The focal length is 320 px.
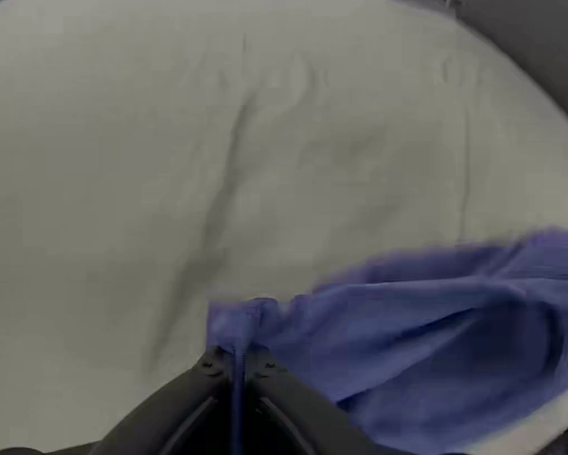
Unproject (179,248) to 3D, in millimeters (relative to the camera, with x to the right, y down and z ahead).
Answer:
(-83, 18, 244)

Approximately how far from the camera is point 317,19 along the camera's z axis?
25.78 inches

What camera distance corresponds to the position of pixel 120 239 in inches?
9.30

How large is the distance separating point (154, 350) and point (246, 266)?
0.314ft

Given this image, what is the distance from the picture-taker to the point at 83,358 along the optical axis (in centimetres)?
17.8

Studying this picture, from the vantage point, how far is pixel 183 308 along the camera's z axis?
21.7 cm

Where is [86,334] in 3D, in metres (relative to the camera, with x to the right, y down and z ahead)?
(-0.138, 0.079, 0.188)

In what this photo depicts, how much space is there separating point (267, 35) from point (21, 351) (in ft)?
2.021

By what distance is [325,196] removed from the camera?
1.017 feet

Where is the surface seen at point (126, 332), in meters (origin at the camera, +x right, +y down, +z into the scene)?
(-0.109, 0.076, 0.197)

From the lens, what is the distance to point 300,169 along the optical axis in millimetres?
325

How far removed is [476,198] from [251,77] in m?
0.349

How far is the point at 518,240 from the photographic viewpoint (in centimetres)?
33.7

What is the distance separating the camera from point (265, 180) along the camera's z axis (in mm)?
306

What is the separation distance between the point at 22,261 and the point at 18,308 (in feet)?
0.144

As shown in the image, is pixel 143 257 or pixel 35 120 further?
pixel 35 120

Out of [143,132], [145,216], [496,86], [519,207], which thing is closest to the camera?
[145,216]

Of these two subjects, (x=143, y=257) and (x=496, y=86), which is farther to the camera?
(x=496, y=86)

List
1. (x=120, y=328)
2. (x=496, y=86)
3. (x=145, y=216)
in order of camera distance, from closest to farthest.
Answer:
(x=120, y=328), (x=145, y=216), (x=496, y=86)

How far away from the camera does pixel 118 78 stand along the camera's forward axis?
1.233 ft

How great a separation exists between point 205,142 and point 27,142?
0.219 metres

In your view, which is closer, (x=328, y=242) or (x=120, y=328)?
(x=120, y=328)

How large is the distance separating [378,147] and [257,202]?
18.4 centimetres
